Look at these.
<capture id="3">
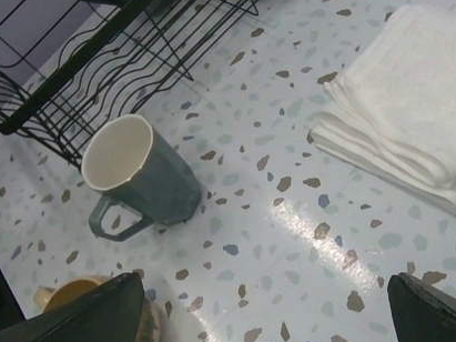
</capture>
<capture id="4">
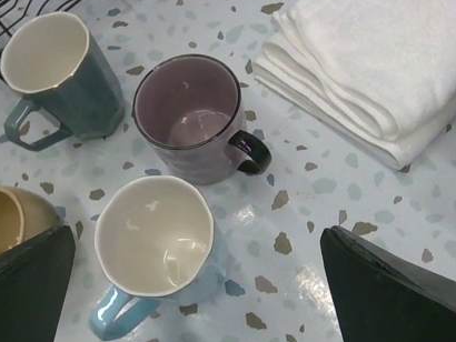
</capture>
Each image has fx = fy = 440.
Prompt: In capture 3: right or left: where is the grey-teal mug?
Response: left

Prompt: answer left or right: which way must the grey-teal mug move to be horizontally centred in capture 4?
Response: right

